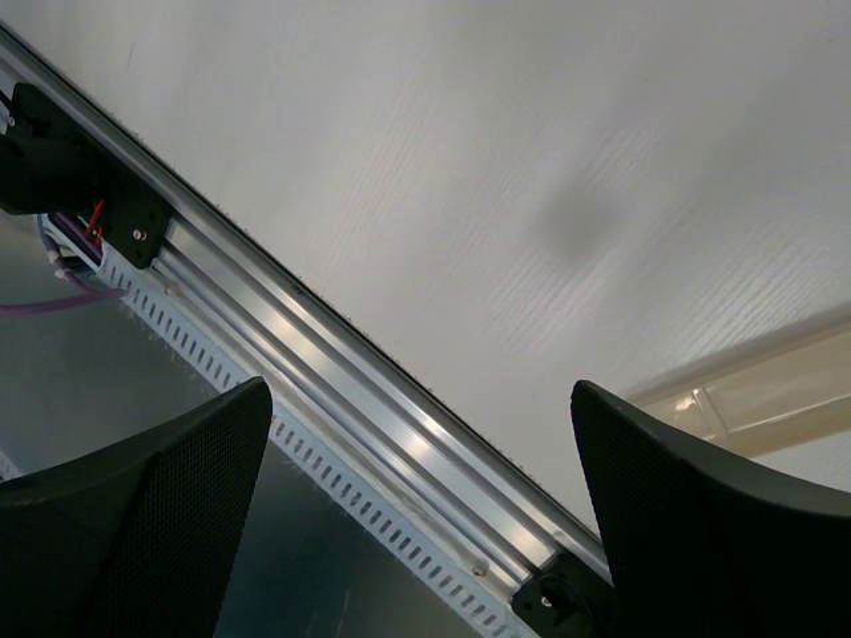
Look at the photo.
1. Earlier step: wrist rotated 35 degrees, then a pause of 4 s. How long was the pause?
4 s
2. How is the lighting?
The scene is rather dim, with soft shadows and some bright reflections on shiny surfaces.
3. If the gripper moves 7 cm in the direction it points, is it still short of the aluminium rail @ (346, 386), or not? (yes/no)
yes
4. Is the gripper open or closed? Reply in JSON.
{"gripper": "open"}
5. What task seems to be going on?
Unclear; perhaps approaching a clear plastic item
